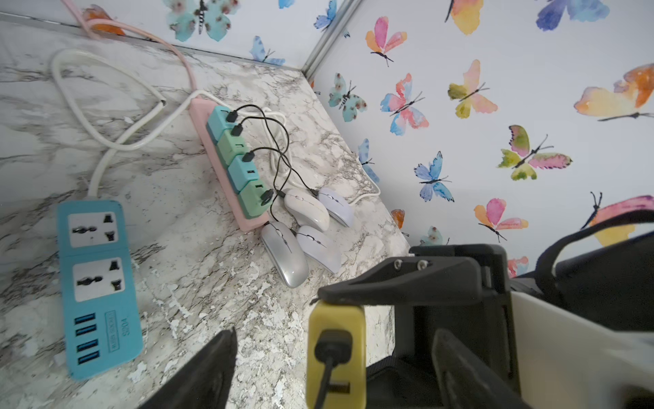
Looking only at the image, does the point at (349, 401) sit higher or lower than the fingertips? In the image, the point at (349, 401) appears lower than the fingertips.
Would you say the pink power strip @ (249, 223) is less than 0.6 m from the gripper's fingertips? yes
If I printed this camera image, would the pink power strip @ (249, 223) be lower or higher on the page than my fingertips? The pink power strip @ (249, 223) is higher in the camera image.
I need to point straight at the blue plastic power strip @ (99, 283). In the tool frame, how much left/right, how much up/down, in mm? The gripper should go 223 mm left and 72 mm down.
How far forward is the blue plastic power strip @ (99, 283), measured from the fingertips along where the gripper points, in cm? That'd be 10.5 cm.
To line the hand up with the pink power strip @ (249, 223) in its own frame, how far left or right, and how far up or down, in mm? In gripper coordinates, pointing the fingers straight at the pink power strip @ (249, 223) calls for a shift of 125 mm left and 92 mm down.
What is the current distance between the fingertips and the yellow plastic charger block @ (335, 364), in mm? 9 mm from the fingertips.
